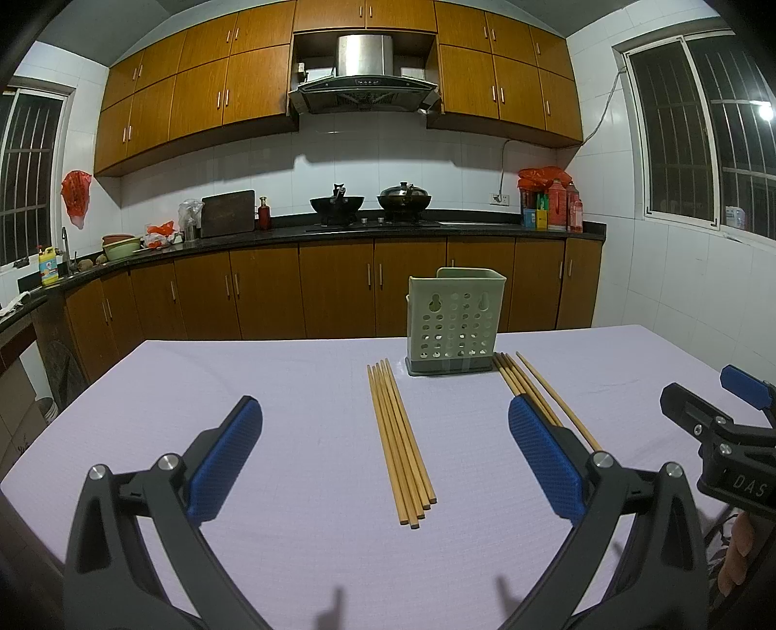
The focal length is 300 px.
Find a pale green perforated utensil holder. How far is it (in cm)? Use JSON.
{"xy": [455, 321], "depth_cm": 40.1}
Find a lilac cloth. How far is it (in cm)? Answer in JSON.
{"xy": [291, 388], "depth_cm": 39.5}
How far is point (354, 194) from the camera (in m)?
1.90
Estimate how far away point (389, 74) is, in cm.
137.8
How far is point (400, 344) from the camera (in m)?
0.53
